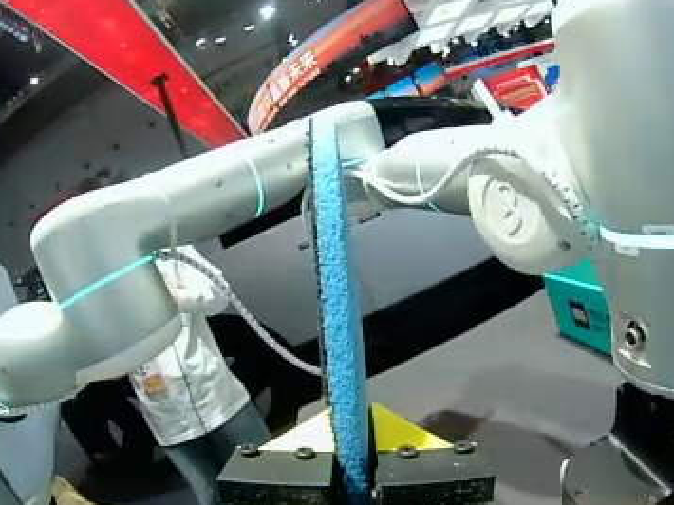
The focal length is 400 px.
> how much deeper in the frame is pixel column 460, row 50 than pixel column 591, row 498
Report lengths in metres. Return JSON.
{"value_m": 5.83}
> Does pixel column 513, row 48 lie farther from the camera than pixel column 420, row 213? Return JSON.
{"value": true}
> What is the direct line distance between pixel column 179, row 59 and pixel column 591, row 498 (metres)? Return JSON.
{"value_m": 6.71}
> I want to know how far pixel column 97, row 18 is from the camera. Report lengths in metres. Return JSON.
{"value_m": 3.95}
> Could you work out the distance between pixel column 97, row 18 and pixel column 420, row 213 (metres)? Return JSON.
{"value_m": 4.87}
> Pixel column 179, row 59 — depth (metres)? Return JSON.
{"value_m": 5.46}
